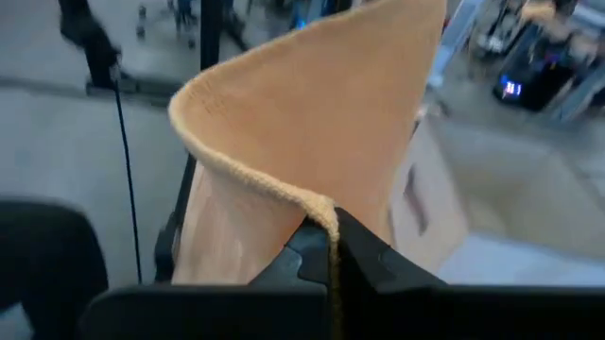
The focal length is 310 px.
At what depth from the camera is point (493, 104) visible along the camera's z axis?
9.905 feet

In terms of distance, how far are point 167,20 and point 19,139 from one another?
5.342 feet

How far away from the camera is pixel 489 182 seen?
0.691m

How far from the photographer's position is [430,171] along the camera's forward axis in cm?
53.6

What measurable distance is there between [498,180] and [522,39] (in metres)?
3.518

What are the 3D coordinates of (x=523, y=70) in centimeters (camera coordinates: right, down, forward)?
(217.9, -97.3, 296.4)

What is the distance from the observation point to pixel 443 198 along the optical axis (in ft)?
1.557

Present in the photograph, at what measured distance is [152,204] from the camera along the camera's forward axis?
141.0 centimetres

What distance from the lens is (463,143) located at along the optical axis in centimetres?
63.1

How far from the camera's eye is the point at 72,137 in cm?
158.0

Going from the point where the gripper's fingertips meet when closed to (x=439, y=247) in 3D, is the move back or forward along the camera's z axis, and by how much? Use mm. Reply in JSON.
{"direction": "forward", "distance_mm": 346}

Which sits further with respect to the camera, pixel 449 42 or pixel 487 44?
pixel 487 44

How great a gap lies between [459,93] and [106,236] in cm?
316.1

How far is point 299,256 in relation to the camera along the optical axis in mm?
68

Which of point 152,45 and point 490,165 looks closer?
point 490,165

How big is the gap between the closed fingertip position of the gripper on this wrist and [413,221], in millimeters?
497

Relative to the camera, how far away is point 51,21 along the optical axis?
2.357m

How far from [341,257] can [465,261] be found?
436mm

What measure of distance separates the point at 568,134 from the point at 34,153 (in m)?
4.061

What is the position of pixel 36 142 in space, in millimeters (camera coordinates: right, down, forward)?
(-1302, -139, 1508)

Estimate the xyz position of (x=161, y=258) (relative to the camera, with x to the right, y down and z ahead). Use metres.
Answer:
(-0.209, 0.133, 0.463)

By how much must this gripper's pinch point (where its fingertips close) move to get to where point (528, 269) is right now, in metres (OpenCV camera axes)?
(0.316, 0.123, 0.323)

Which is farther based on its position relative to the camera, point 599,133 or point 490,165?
point 599,133

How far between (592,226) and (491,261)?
0.709ft

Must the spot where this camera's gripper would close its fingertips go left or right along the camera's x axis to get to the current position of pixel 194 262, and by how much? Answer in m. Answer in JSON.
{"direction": "left", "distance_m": 0.177}

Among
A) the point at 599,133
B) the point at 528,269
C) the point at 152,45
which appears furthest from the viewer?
the point at 599,133

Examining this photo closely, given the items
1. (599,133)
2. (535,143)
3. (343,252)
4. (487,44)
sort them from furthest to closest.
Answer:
1. (487,44)
2. (599,133)
3. (535,143)
4. (343,252)
